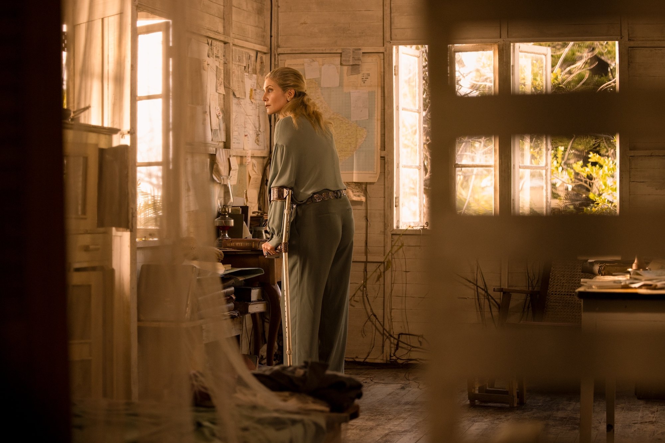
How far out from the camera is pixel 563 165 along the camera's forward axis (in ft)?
17.1

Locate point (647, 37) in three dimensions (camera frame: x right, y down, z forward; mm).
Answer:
(2273, -1333, 5008)

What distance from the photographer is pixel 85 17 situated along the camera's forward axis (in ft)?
6.37

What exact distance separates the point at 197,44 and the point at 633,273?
234 centimetres

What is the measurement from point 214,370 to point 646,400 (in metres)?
3.48

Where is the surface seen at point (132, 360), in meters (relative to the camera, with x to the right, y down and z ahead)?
(-0.55, 0.38, 1.90)

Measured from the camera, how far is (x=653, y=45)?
16.4ft

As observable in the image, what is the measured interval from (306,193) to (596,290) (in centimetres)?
152

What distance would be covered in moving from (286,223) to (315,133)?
0.52m

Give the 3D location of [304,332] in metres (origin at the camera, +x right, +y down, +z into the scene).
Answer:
(-0.15, 0.58, 3.65)

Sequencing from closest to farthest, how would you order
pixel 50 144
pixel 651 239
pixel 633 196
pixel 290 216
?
pixel 651 239, pixel 50 144, pixel 290 216, pixel 633 196

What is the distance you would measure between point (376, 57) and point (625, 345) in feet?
13.7

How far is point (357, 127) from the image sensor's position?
5352mm

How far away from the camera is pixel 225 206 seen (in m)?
4.70

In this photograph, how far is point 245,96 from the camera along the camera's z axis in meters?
5.12

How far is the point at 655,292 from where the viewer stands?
8.82 feet

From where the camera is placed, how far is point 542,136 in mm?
1462

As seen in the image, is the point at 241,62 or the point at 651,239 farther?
the point at 241,62

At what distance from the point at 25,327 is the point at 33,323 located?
0.8 inches

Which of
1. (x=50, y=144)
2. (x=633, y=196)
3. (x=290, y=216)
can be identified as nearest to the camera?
(x=50, y=144)

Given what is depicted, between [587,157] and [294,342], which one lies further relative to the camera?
[587,157]

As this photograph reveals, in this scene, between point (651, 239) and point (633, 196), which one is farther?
point (633, 196)

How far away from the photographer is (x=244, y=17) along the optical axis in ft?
16.9
